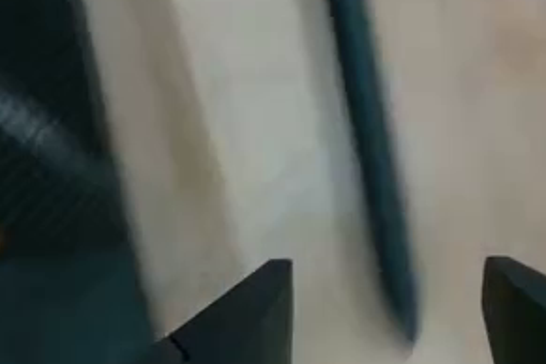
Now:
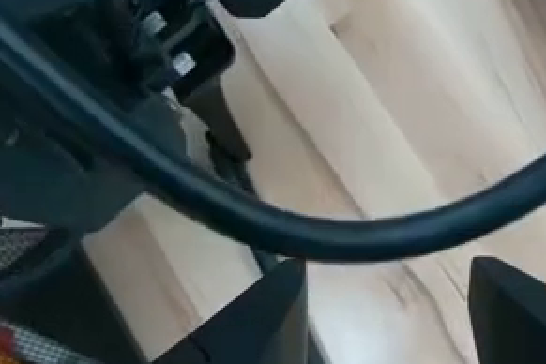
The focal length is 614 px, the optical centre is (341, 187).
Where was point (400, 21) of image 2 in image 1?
out of view
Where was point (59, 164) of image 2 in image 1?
out of view
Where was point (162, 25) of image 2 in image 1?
out of view
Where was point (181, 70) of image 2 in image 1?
out of view
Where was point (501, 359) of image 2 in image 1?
on the gripper
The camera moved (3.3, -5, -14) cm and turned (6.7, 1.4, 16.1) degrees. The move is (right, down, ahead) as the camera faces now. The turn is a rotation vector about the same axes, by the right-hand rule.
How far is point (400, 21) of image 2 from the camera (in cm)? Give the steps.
Match in image 1: out of view, so can't triangulate
Estimated depth: about 29.2 cm
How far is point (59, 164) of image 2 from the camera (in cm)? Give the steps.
Match in image 1: out of view, so can't triangulate
Estimated depth: about 17.9 cm
